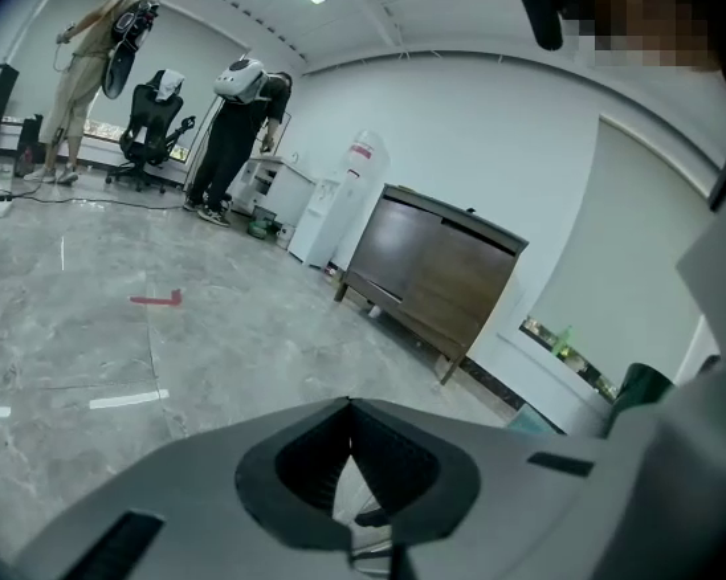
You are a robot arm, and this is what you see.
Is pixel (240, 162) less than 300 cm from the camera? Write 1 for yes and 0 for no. 1
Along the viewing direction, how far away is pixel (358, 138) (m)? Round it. 1.59
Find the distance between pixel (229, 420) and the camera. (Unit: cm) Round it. 29
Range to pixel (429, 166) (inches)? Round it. 59
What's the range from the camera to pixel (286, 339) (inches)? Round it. 25
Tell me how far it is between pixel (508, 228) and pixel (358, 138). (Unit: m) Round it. 1.46
